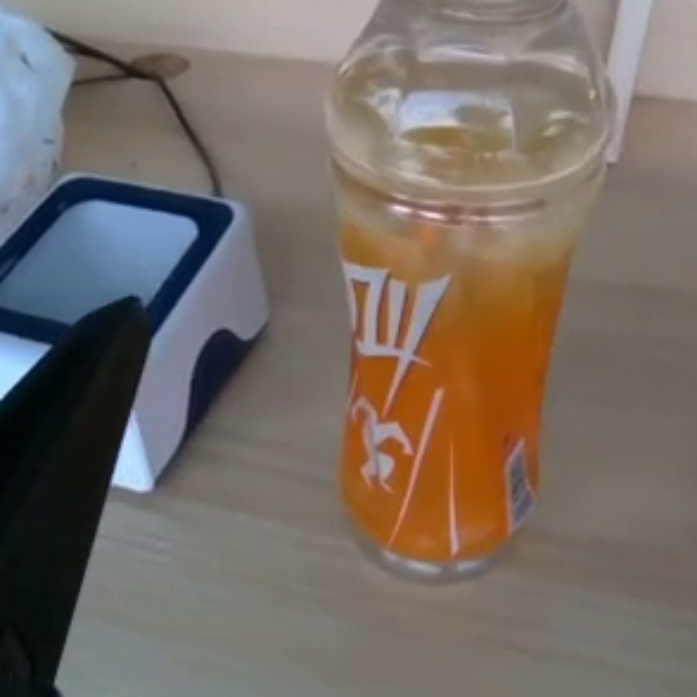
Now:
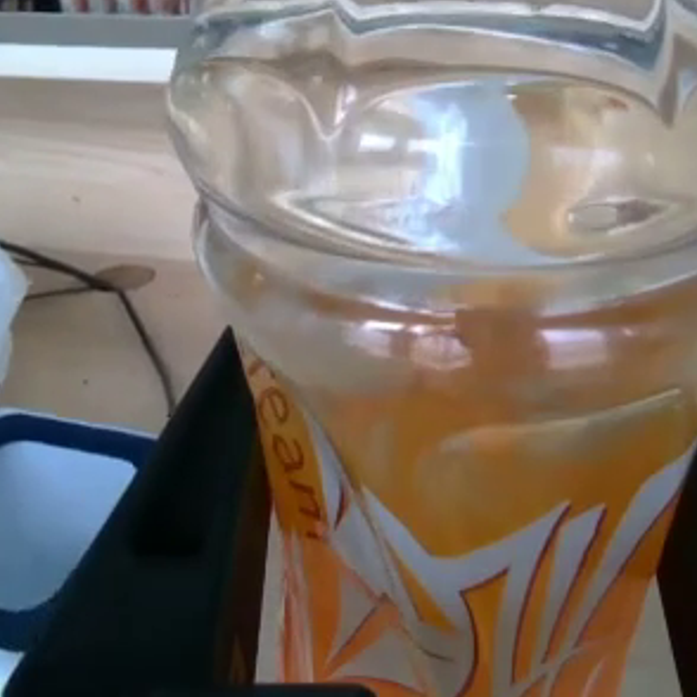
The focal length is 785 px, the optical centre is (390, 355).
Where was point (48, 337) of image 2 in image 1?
[95, 122]
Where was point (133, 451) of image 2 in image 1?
[195, 210]
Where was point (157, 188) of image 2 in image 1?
out of view
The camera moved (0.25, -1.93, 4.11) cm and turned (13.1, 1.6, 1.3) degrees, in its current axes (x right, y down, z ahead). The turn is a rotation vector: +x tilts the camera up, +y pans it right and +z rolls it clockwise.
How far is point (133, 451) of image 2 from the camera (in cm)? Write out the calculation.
Same point in image 1: (195, 210)
Lens distortion: small
Without the rotation = (195, 210) rotated by (-13.1, -1.6, -1.3) degrees = (173, 395)
Shift in y = 395 - 451 = -56 px
Pixels from centre = 395 - 355 = 40 px
Depth = (focal length * move down - pixels from centre * move ahead) / shift = (785 * (-1.93) - 40 * 4.11) / (-56) = (-1515.05 - 164.4) / (-56) = -1679.45 / (-56) = 30.0 cm
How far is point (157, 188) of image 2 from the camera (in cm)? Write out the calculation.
Same point in image 1: out of view, so can't triangulate
Depth ~ 59.2 cm
